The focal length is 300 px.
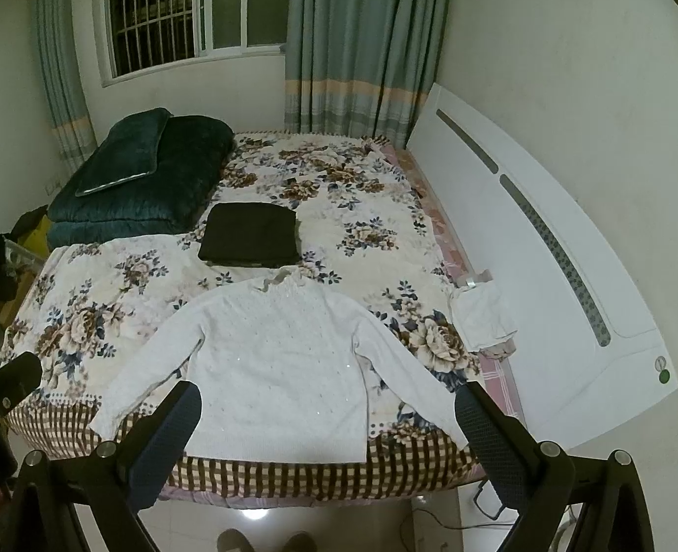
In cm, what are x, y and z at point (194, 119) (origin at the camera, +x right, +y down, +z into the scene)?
(-74.5, -83.8, 130.6)

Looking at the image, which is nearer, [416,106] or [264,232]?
[264,232]

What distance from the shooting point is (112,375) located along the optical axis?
2.091 ft

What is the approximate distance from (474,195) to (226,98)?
1625 millimetres

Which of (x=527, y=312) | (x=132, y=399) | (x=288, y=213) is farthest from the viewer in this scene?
(x=288, y=213)

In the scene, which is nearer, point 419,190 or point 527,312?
point 527,312

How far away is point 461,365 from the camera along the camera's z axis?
2.659 feet

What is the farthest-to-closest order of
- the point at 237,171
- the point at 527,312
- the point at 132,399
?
the point at 237,171, the point at 527,312, the point at 132,399

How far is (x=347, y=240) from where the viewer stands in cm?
109.4

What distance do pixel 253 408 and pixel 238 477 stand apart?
0.175 metres

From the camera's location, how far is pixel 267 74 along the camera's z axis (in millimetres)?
1573

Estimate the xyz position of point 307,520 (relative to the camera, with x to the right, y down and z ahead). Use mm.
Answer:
(-108, 873, 817)

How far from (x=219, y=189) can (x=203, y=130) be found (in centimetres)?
36.5

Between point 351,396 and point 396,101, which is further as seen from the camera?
point 396,101

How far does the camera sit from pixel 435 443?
2.094 ft

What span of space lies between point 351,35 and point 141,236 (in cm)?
154.9

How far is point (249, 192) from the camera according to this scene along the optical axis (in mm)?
1231

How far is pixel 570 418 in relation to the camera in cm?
55.0

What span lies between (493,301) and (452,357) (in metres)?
0.259

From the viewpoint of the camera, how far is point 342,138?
168.0 centimetres

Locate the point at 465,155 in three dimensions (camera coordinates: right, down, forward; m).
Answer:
(0.573, -0.547, 1.204)

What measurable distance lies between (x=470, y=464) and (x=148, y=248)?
49.70 inches

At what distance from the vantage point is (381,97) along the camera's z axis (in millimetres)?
1659
